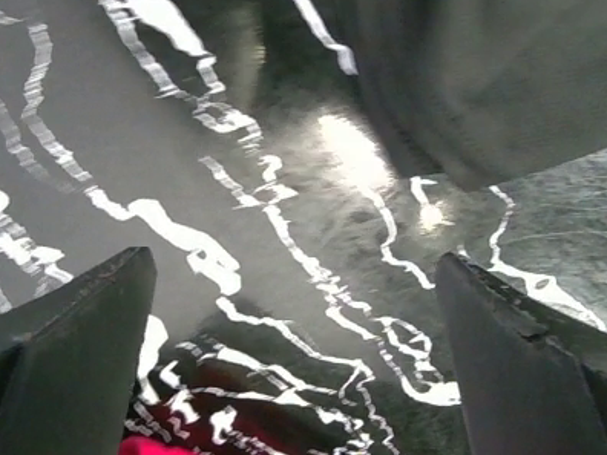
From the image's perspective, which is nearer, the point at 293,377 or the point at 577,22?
the point at 577,22

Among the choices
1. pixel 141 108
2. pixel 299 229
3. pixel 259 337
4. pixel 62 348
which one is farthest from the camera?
pixel 259 337

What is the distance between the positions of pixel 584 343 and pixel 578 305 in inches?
6.26

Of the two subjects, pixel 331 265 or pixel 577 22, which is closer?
pixel 577 22

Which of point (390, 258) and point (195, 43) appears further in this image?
point (390, 258)

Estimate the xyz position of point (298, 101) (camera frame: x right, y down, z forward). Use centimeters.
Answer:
(-0.2, -4.2, 19.7)

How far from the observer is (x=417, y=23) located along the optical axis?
0.17 m

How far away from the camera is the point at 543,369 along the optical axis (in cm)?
8.7

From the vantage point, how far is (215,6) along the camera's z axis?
0.18 meters

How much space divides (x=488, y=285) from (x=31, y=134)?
166 mm

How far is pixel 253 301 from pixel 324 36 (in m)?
0.11

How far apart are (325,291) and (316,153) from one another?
0.194 ft

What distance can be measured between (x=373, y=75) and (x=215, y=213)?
77 mm

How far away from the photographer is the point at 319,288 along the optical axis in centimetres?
23.6

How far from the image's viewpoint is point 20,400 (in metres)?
0.08

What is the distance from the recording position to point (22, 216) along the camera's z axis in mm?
226

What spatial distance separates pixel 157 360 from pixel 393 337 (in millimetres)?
101

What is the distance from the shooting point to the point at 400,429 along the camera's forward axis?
0.901 ft

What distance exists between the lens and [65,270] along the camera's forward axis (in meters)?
0.24

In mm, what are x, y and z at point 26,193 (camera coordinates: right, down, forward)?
(-103, -13, 220)

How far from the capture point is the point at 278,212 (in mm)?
219

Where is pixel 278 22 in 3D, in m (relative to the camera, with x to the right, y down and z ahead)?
(-0.008, -0.065, 0.184)

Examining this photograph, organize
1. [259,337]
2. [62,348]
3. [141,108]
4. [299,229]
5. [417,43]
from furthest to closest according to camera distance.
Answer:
[259,337] > [299,229] > [141,108] > [417,43] > [62,348]
